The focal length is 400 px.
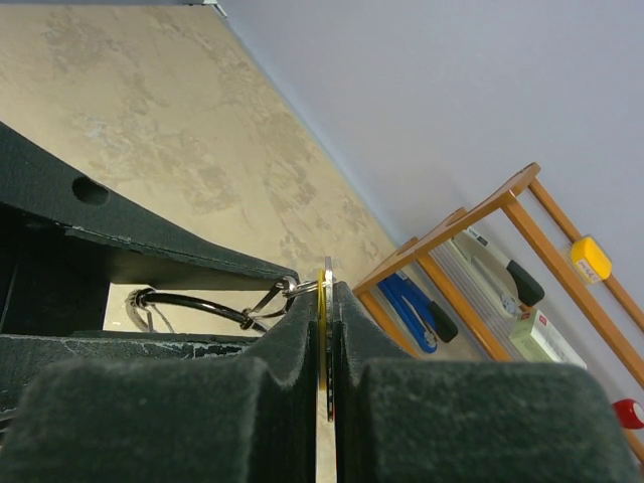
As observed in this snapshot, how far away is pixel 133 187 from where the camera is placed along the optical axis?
518 mm

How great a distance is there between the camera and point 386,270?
56.0 cm

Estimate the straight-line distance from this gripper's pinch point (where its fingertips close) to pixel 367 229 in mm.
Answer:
581

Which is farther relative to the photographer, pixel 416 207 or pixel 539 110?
pixel 416 207

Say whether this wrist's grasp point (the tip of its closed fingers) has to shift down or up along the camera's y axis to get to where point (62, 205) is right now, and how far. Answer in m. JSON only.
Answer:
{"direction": "up", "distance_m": 0.027}

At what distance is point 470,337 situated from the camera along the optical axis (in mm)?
731

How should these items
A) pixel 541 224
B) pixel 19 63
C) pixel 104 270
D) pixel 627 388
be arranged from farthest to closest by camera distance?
pixel 627 388 → pixel 19 63 → pixel 541 224 → pixel 104 270

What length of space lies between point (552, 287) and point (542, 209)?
0.646ft

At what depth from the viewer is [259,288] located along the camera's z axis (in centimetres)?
15.7

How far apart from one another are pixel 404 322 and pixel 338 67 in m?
0.460

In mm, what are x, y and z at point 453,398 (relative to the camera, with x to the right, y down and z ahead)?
(10, 12, 32)

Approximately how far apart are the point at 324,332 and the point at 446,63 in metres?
0.598

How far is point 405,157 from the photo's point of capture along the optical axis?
697 mm

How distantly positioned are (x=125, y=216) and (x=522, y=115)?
58.7 cm

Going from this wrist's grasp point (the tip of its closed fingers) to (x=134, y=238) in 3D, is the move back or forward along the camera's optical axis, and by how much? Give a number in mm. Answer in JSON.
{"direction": "back", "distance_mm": 34}

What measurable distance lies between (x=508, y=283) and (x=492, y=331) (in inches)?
2.74

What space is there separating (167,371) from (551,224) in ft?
1.714

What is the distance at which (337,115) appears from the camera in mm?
744

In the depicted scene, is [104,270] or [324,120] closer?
[104,270]

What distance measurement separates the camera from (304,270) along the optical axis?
0.606m

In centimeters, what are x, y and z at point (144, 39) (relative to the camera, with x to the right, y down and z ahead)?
(-30.4, -34.1, 64.4)

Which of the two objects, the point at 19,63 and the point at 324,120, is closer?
the point at 19,63

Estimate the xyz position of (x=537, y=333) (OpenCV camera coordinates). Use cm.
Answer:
(28.1, 11.7, 52.6)

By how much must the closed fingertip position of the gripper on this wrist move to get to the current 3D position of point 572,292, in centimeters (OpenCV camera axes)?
(25.8, 3.2, 26.3)

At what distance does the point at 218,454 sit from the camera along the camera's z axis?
3.0 centimetres

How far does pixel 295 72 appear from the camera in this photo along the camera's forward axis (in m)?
0.762

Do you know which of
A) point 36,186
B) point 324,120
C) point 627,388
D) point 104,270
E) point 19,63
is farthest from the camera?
point 324,120
